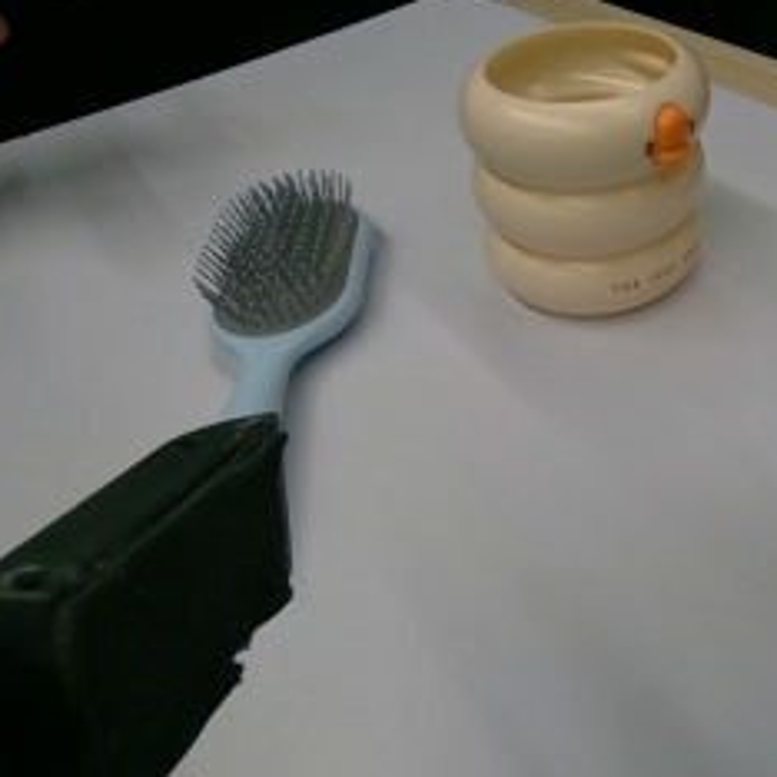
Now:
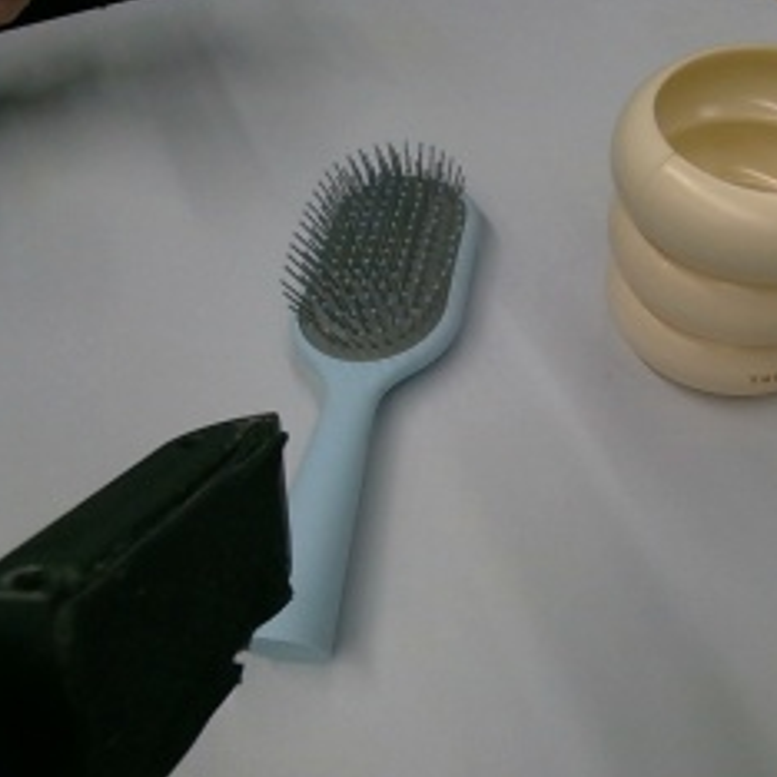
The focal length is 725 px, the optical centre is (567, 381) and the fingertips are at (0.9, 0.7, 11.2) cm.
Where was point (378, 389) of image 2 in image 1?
[290, 356]
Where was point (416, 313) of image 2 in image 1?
[319, 292]
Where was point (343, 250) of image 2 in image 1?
[250, 253]
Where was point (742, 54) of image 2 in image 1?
[555, 37]
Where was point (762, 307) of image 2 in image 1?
[601, 212]
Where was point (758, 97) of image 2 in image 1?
[578, 72]
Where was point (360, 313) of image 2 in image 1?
[269, 298]
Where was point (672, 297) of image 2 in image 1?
[528, 223]
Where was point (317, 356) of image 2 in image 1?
[231, 339]
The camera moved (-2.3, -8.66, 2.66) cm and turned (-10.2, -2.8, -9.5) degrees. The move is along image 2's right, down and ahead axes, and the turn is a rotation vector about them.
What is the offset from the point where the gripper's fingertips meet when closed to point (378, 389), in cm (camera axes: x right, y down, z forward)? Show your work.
In image 1: (290, 356)
Lens distortion: small
Corrected for the turn = (290, 356) rotated by (10.2, 2.8, 9.5) degrees = (342, 183)
Disparity in y = 183 - 389 = -206 px
Pixels from centre = 183 - 381 = -198 px
Depth = (focal length * move down - pixels from centre * move ahead) / disparity = (725 * (-8.66) - (-198) * 2.66) / (-206) = (-6278.5 - (-526.68)) / (-206) = -5751.82 / (-206) = 27.9 cm
Right of the camera = (x - centre x) * depth / focal length = (378 - 567) * 27.9 / 725 = -7.3 cm
Down from the camera = (y - centre y) * depth / focal length = (389 - 381) * 27.9 / 725 = 0.3 cm
Offset = (right, down, depth) - fingertips = (-7.3, 0.3, 27.9) - (0.9, 0.7, 11.2) = (-8.2, -0.4, 16.7) cm
If I closed now, would that point be between the fingertips? no
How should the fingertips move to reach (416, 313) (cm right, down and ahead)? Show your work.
In image 1: (319, 292)
Lens distortion: small
Corrected for the turn = (319, 292) rotated by (10.2, 2.8, 9.5) degrees = (377, 121)
Disparity in y = 121 - 313 = -192 px
Pixels from centre = 121 - 381 = -260 px
Depth = (focal length * move down - pixels from centre * move ahead) / disparity = (725 * (-8.66) - (-260) * 2.66) / (-192) = (-6278.5 - (-691.6)) / (-192) = -5586.9 / (-192) = 29.1 cm
Right of the camera = (x - centre x) * depth / focal length = (416 - 567) * 29.1 / 725 = -6.1 cm
Down from the camera = (y - centre y) * depth / focal length = (313 - 381) * 29.1 / 725 = -2.7 cm
Offset = (right, down, depth) - fingertips = (-6.1, -2.7, 29.1) - (0.9, 0.7, 11.2) = (-7.0, -3.4, 17.9) cm
If I closed now, would that point be between the fingertips? no
